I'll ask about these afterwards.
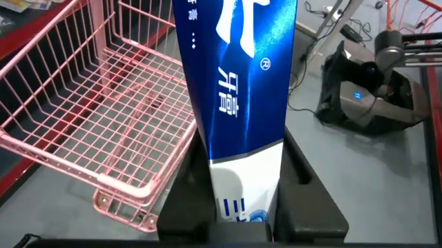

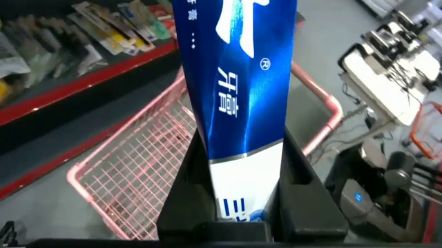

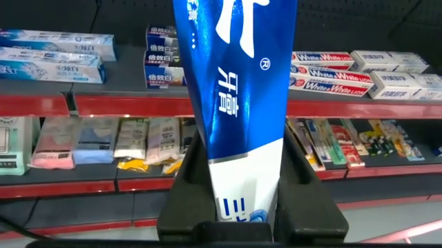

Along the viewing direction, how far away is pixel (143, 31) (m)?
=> 0.54
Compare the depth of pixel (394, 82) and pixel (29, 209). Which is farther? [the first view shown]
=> pixel (394, 82)
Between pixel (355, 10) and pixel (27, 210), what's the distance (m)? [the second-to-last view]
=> 3.72
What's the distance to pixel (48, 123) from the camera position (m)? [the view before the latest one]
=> 1.06
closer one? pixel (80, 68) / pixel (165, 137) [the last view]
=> pixel (80, 68)
